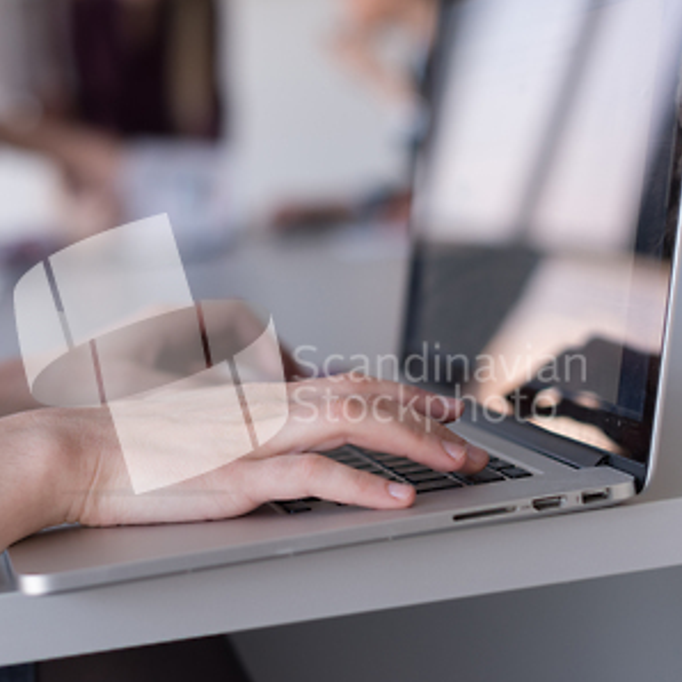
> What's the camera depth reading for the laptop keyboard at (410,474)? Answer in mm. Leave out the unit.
554
